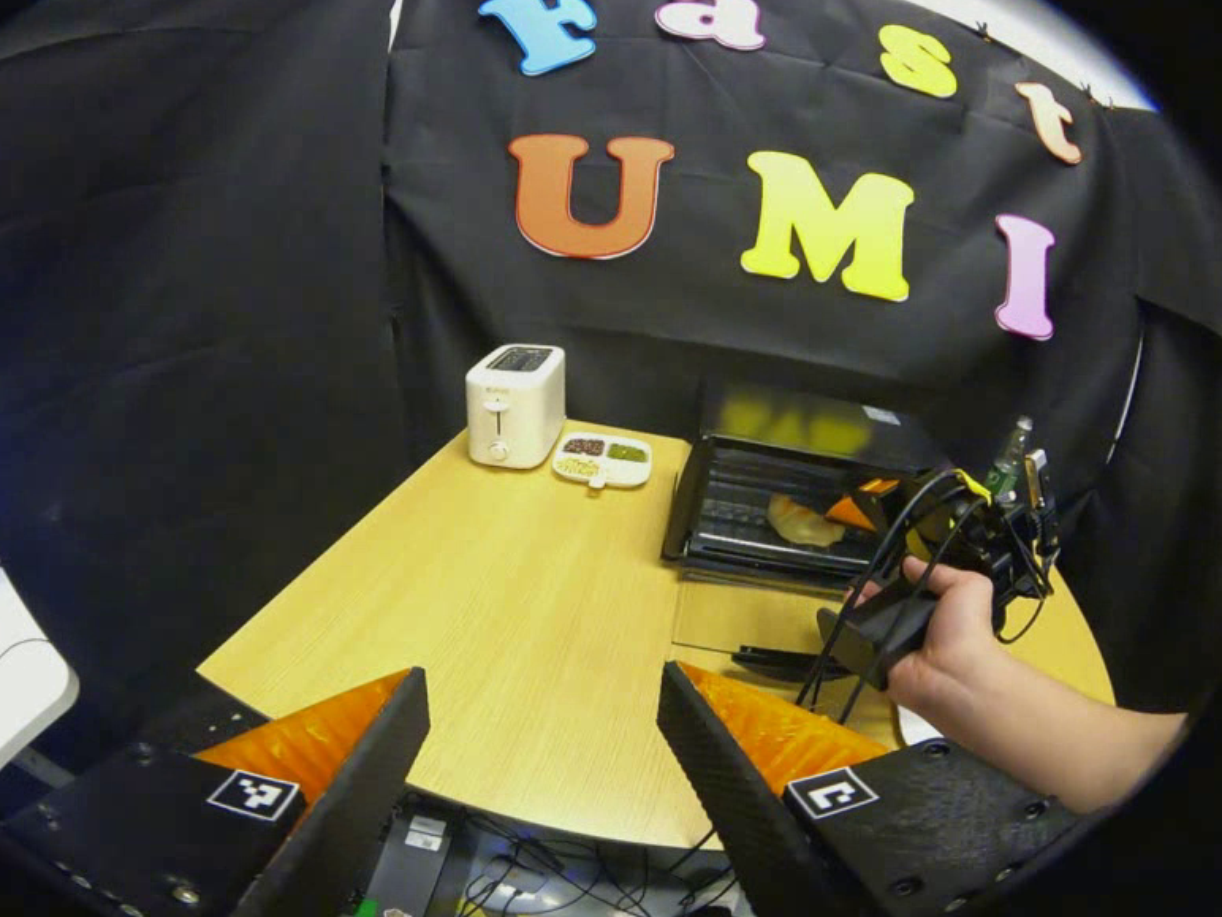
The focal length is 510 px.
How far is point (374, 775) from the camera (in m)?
0.089
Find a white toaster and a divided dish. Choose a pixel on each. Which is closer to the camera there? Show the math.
White toaster: pixel (515, 404), depth ≈ 66.6 cm
Divided dish: pixel (603, 460), depth ≈ 73.6 cm
Compare the depths: 66.6 < 73.6
Closer to the camera: white toaster
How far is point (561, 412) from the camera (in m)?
0.807
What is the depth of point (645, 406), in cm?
93.4
